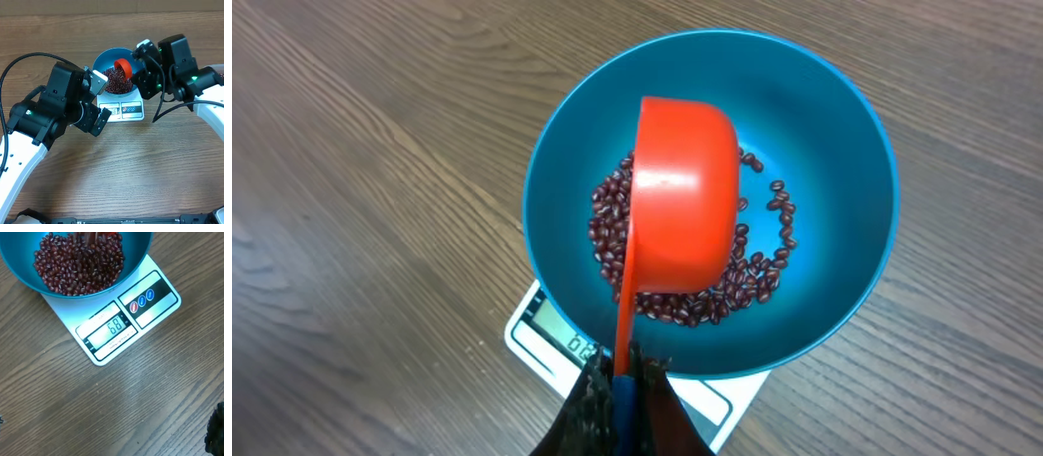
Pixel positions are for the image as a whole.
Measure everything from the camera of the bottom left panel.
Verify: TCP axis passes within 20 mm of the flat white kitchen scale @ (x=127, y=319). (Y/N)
N
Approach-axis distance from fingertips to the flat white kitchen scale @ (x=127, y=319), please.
I'd say 21.5 cm.
